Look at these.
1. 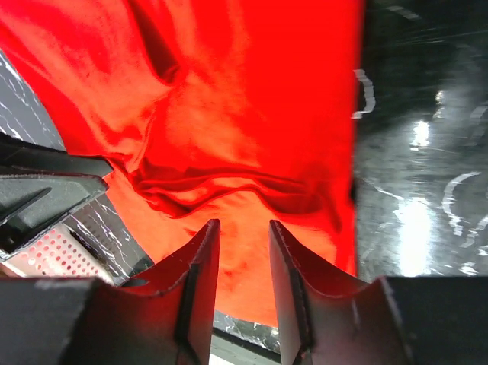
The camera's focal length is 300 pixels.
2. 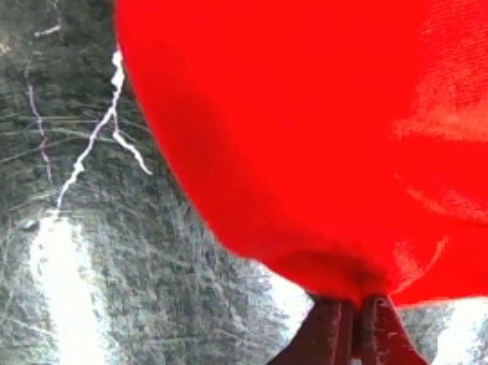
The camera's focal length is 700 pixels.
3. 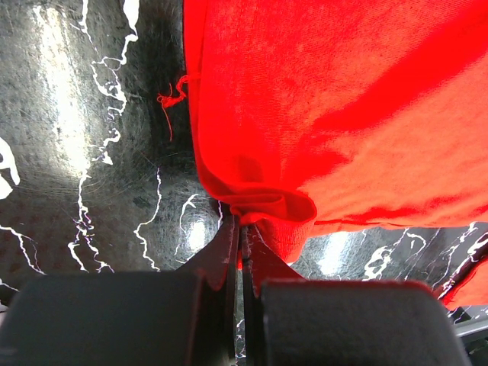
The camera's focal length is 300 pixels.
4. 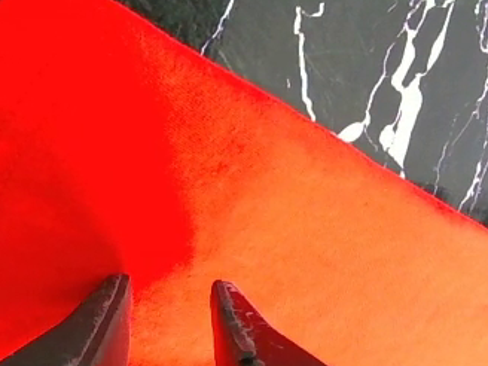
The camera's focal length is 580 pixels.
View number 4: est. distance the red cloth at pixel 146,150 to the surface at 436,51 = 4.6 in
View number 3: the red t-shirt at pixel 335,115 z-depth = 6.0 in
